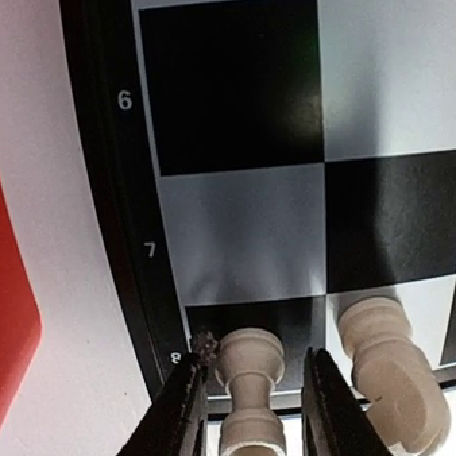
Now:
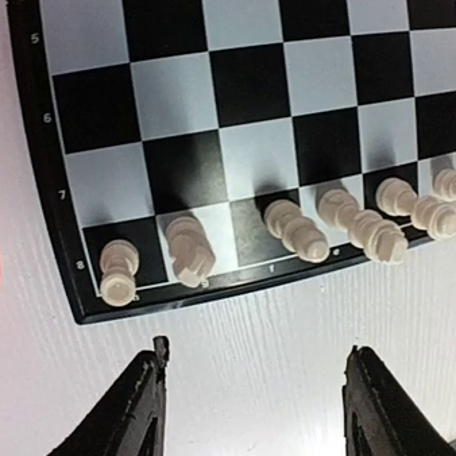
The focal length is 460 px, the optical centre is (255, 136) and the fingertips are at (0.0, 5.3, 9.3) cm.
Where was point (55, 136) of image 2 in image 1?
[142, 139]
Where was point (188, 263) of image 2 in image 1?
[408, 435]
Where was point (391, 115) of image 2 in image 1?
out of view
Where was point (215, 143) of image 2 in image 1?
out of view
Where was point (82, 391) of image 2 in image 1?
out of view
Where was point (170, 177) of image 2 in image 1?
[367, 228]
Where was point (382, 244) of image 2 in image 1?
out of view
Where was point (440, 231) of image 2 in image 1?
out of view
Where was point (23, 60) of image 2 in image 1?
out of view
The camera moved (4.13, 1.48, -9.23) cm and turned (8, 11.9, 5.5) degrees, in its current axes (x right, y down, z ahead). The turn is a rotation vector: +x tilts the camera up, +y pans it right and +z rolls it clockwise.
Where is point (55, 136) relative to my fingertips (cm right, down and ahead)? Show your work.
Same point in image 1: (142, 139)
Lens distortion: significant, but it mostly cancels in the depth
Without the rotation = (142, 139) rotated by (-8, -11.9, -5.5) degrees = (35, 223)
Parallax in y = 223 − 136 = 87 px
Pixels from centre = 223 − 136 = 87 px
Depth = (focal length × move down − pixels from centre × move ahead) ÷ parallax = (460 × 1.48 − 87 × (-9.23)) ÷ 87 = (680.8 − (-803.01)) ÷ 87 = 1483.81 ÷ 87 = 17.1 cm
Right of the camera ≈ -7.9 cm
Down from the camera ≈ 0.0 cm
From the fingertips = (right, down, depth) − fingertips = (-7.9, 0.0, 17.1) − (0.0, 5.3, 9.3) = (-7.9, -5.3, 7.8) cm
Is that point where the fingertips would close? no
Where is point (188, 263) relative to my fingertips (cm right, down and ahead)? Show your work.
Same point in image 1: (408, 435)
Lens distortion: too large to triangulate
Depth ≈ 15.5 cm
Right of the camera = (x − centre x) × depth ÷ focal length = (188 − 255) × 15.5 ÷ 460 = -2.3 cm
Down from the camera = (y − centre y) × depth ÷ focal length = (263 − 136) × 15.5 ÷ 460 = 4.3 cm
From the fingertips = (right, down, depth) − fingertips = (-2.3, 4.3, 15.5) − (0.0, 5.3, 9.3) = (-2.3, -1.0, 6.2) cm
Is that point where the fingertips would close? no
